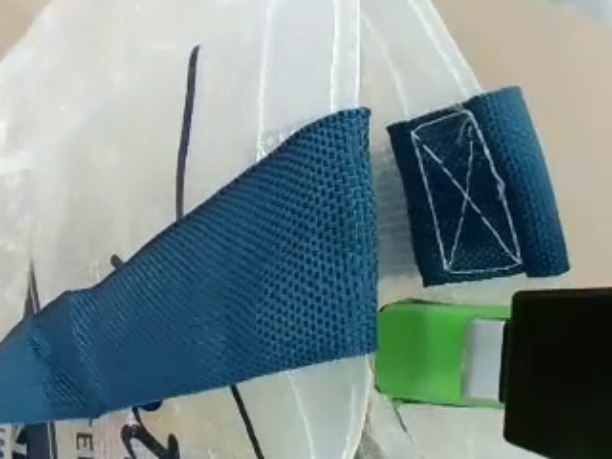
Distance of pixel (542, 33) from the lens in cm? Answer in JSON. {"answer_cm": 62.8}
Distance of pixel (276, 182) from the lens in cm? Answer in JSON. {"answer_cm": 11.2}
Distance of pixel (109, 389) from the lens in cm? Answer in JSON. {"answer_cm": 13.5}
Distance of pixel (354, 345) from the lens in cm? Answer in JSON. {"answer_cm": 10.6}
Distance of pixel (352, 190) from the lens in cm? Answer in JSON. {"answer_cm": 10.7}
